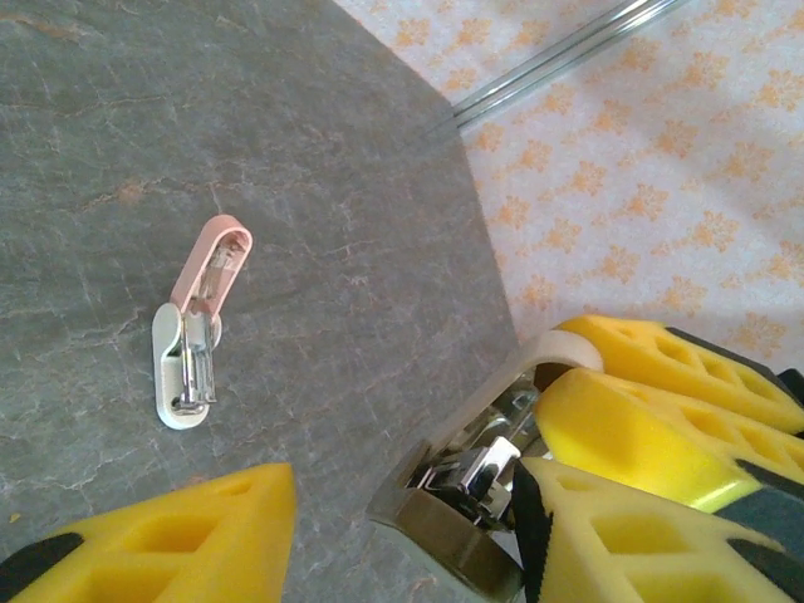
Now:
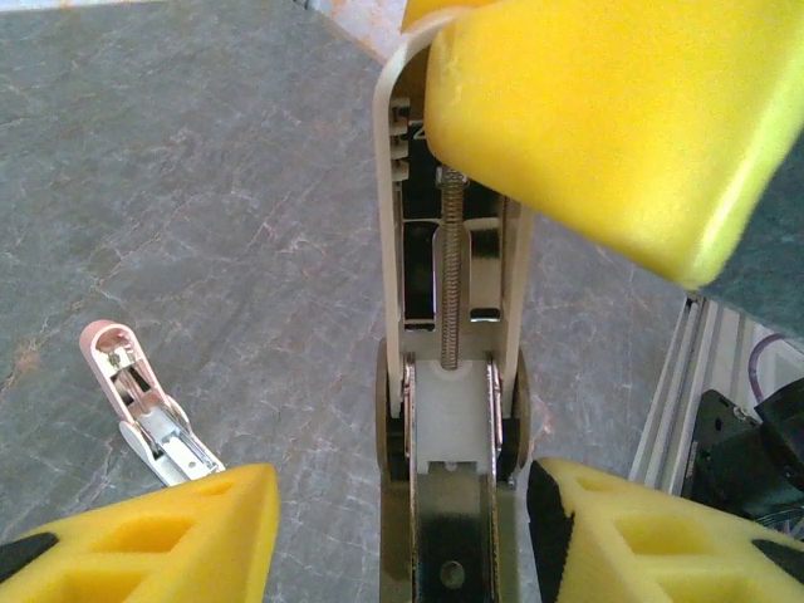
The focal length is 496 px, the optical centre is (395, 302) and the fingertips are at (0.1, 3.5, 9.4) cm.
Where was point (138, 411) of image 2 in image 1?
[190, 307]
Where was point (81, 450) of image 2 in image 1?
[114, 297]
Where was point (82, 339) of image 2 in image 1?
[210, 221]
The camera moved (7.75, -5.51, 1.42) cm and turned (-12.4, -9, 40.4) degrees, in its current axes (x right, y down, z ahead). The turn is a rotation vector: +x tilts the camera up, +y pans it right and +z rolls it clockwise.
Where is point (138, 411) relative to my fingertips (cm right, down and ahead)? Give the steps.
Same point in image 1: (190, 307)
Lens distortion: small
Without the rotation = (190, 307) rotated by (12.4, 9, -40.4) degrees = (285, 310)
Disparity in x = 285 - 138 = 147 px
Pixels from centre = 285 - 395 = -110 px
Depth = (focal length * move right - pixels from centre * move ahead) / disparity = (496 * 7.75 - (-110) * 1.42) / 147 = (3844 - (-156.2)) / 147 = 4000.2 / 147 = 27.2 cm
Right of the camera = (x - centre x) * depth / focal length = (138 - 395) * 27.2 / 496 = -14.1 cm
Down from the camera = (y - centre y) * depth / focal length = (411 - 302) * 27.2 / 496 = 6.0 cm
From the fingertips = (right, down, depth) - fingertips = (-14.1, 6.0, 27.2) - (0.1, 3.5, 9.4) = (-14.2, 2.5, 17.8) cm
Between the fingers? no
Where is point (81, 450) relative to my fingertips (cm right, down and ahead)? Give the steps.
Same point in image 1: (114, 297)
Lens distortion: small
Without the rotation = (114, 297) rotated by (12.4, 9, -40.4) degrees = (230, 346)
Disparity in x = 230 - 81 = 149 px
Pixels from centre = 230 - 395 = -165 px
Depth = (focal length * move right - pixels from centre * move ahead) / disparity = (496 * 7.75 - (-165) * 1.42) / 149 = (3844 - (-234.3)) / 149 = 4078.3 / 149 = 27.4 cm
Right of the camera ~ -17.7 cm
Down from the camera ~ 8.2 cm
From the fingertips = (right, down, depth) - fingertips = (-17.7, 8.2, 27.4) - (0.1, 3.5, 9.4) = (-17.8, 4.7, 18.0) cm
Between the fingers? no
